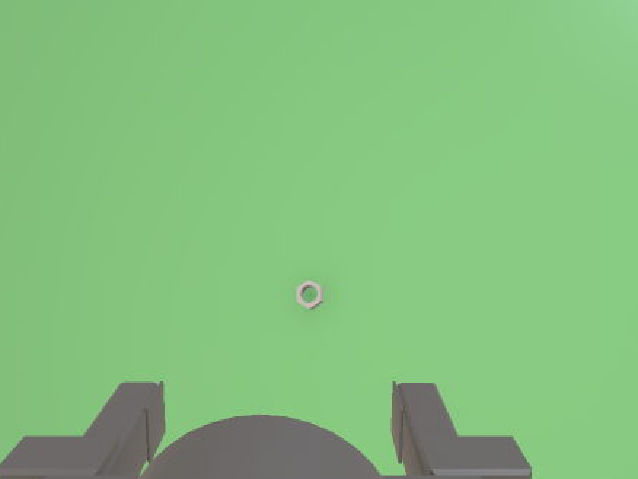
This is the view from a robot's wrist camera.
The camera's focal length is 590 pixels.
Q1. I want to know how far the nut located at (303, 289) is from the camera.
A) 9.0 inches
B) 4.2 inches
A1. A)

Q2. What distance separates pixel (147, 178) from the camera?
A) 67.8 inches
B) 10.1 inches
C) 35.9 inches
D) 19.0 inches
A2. B)

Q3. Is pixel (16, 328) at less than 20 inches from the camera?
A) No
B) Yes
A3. B)

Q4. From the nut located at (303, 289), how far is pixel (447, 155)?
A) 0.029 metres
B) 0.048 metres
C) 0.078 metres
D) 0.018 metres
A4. C)

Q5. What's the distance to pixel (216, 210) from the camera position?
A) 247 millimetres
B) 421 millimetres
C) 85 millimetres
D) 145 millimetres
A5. A)

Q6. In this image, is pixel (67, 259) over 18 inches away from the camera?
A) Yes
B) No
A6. B)

